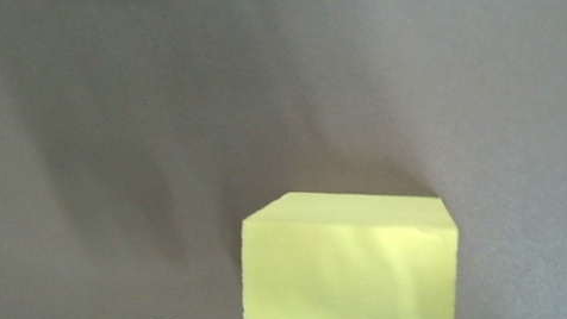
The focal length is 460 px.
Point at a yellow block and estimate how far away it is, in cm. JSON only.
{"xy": [349, 275], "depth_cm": 13.4}
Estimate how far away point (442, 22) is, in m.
0.180
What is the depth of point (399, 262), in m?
0.132
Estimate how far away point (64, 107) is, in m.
0.201
